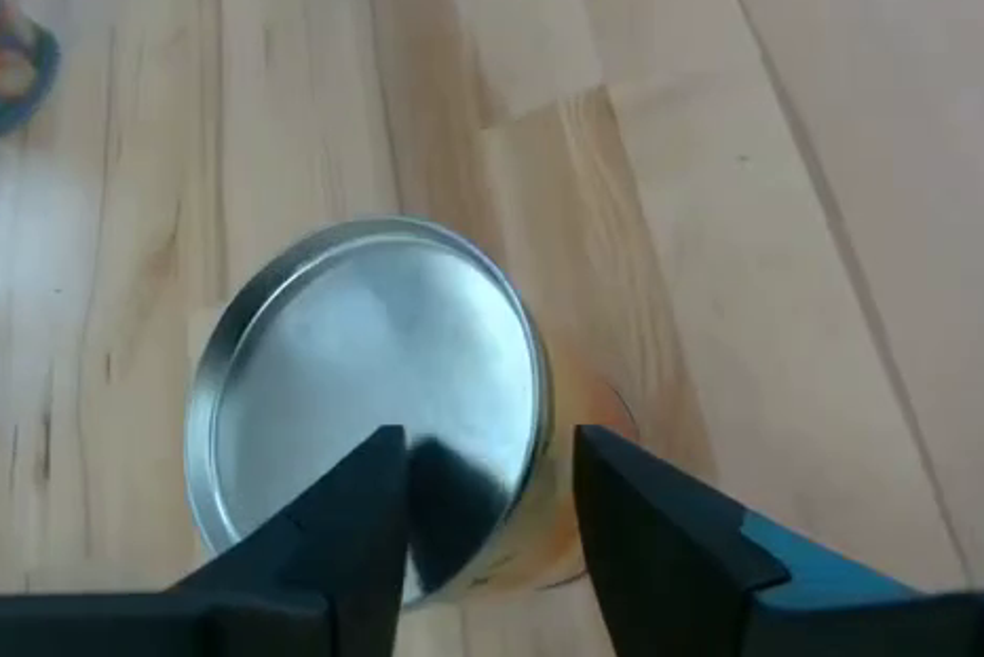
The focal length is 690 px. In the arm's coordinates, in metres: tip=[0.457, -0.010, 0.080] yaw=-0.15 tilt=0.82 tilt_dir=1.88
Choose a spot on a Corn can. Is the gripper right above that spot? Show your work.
Corn can: at (368, 383)
Spot straight below the gripper: (490, 457)
Offset right in the image ≈ -0.013 m
Offset up in the image ≈ 0.010 m
Image right, in the arm's axes = (cos(yaw), sin(yaw)) = (cos(-0.15), sin(-0.15)) = (0.989, -0.149)
Image up, in the arm's axes = (-sin(yaw), cos(yaw)) = (0.149, 0.989)
Move = offset right × image right + offset up × image up = -0.013 × (0.989, -0.149) + 0.010 × (0.149, 0.989) = (-0.011, 0.012) m
Target = tip + move = (0.457, -0.010) + (-0.011, 0.012) = (0.446, 0.002) m
Length of the move = √((-0.011)² + 0.012²) = 0.016 m
Lined up (within 0.02 m)? 0.016 < 0.02, so yes
